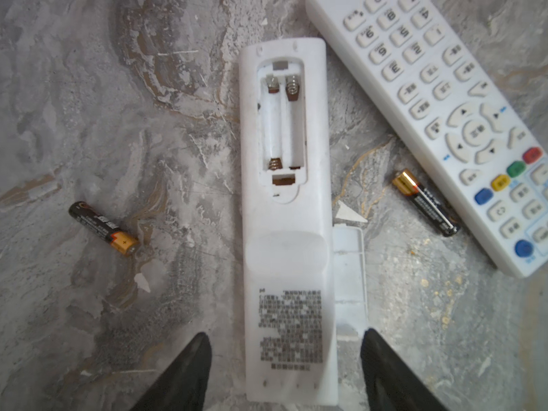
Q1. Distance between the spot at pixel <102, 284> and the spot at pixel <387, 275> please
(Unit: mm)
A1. Best guess: 173 millimeters.

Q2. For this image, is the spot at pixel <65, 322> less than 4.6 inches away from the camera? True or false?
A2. false

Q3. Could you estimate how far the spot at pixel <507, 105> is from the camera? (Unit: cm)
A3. Looks like 11.5 centimeters.

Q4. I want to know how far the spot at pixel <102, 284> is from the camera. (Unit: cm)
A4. Close to 14.6 centimeters.

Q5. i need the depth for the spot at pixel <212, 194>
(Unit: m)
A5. Somewhere near 0.144 meters.

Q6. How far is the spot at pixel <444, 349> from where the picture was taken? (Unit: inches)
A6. 5.0 inches or so.

